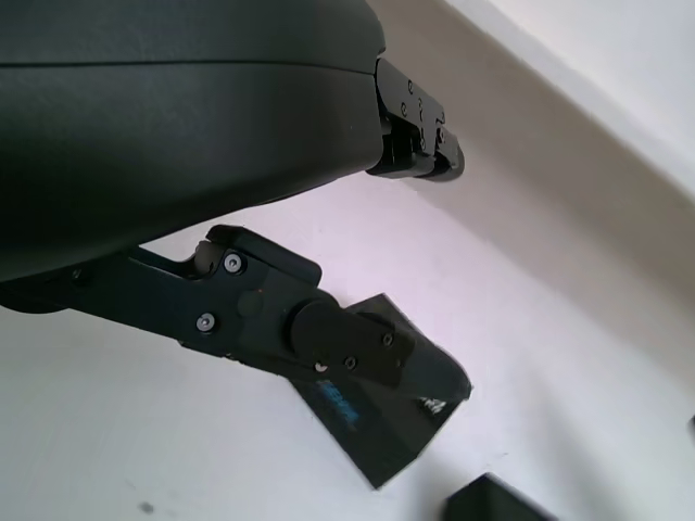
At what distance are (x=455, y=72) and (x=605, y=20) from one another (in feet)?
0.543

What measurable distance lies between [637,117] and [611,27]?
4.65 inches

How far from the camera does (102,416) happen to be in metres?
0.191

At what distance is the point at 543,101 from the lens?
0.539 meters

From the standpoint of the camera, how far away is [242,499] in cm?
19.4

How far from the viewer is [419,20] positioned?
50.4cm

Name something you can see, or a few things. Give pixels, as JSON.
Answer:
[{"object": "lid", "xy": [401, 419]}]

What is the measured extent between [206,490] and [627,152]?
0.620m

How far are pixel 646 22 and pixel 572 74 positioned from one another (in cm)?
8.1

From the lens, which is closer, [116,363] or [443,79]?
[116,363]

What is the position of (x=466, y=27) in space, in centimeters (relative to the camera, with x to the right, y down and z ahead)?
(14.2, -27.2, 50.1)

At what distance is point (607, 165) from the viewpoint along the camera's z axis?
1.880ft

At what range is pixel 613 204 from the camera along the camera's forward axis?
0.605 m

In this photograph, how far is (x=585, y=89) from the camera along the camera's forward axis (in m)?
0.512

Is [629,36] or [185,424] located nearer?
[185,424]

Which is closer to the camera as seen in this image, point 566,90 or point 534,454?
point 534,454

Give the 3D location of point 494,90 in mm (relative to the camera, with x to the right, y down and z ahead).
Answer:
(188, -212, 540)

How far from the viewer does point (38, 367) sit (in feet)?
0.631
